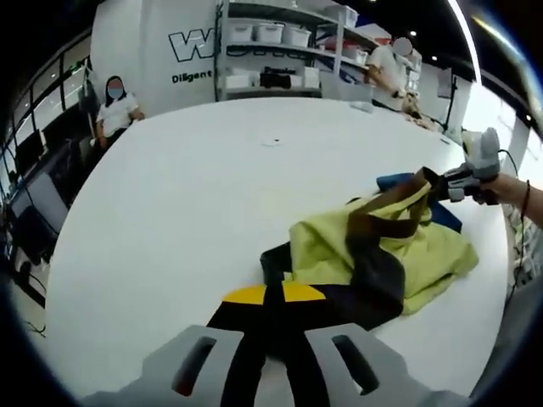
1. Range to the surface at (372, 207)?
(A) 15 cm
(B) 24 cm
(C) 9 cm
(A) 15 cm
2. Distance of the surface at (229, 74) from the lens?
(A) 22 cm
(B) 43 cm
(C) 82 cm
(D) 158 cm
(D) 158 cm
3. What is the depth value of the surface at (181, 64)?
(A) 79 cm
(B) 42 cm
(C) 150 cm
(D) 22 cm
(C) 150 cm
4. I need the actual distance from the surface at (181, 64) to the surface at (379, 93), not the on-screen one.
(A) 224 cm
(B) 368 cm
(A) 224 cm
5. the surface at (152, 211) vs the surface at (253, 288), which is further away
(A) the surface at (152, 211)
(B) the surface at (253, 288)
(A) the surface at (152, 211)
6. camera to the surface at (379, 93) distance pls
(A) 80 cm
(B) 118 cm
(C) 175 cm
(B) 118 cm
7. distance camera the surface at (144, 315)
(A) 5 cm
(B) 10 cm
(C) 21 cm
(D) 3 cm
(B) 10 cm
